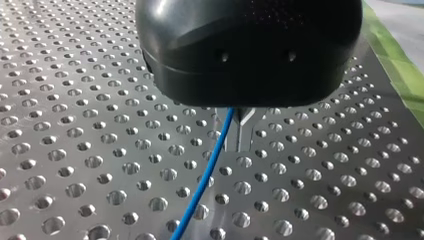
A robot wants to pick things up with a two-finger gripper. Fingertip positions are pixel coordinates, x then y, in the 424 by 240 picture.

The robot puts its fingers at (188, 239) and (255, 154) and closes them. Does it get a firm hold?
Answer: No

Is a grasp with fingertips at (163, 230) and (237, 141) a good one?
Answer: Yes

